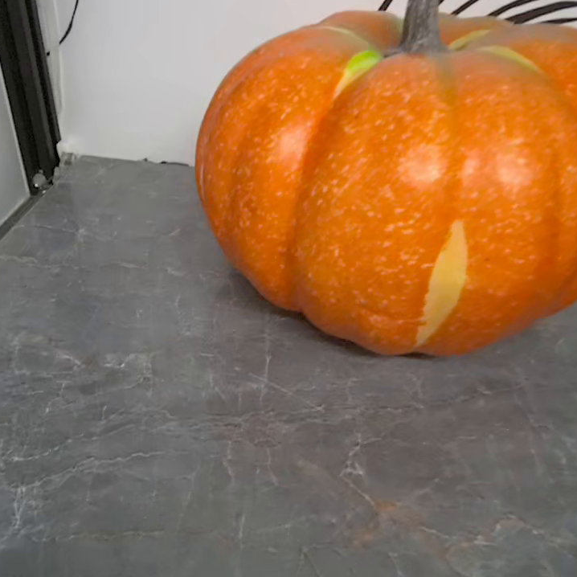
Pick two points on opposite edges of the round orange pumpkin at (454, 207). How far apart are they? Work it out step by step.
Actual span ≈ 18.1 cm
Endpoints: (366, 12), (511, 332)
Span in the image = √((511 - 366)² + (332 - 12)²) = 351 px
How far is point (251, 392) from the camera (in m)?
0.271
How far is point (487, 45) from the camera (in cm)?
25.2
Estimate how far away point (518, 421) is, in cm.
25.9
